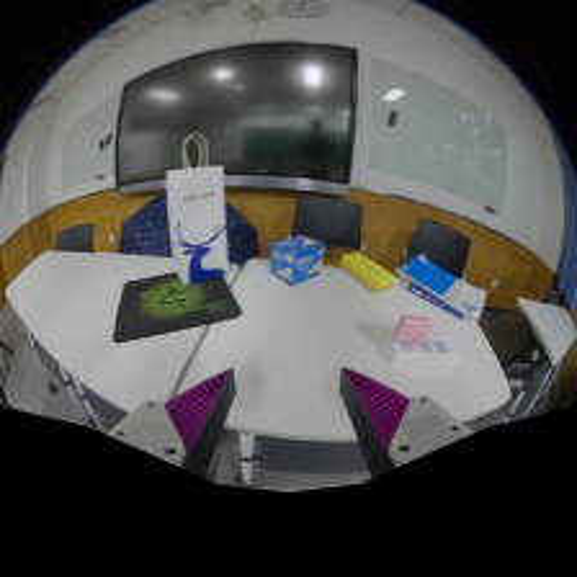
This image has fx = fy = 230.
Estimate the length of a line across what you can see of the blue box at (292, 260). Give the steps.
Physical size ~ 13.6 cm
Edge pixels: (270, 264), (321, 256)
Size in pixels = sqrt((321 - 270)**2 + (264 - 256)**2) = 52 px
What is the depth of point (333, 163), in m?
1.277
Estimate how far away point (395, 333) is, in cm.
37.8
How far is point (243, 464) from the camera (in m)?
0.548
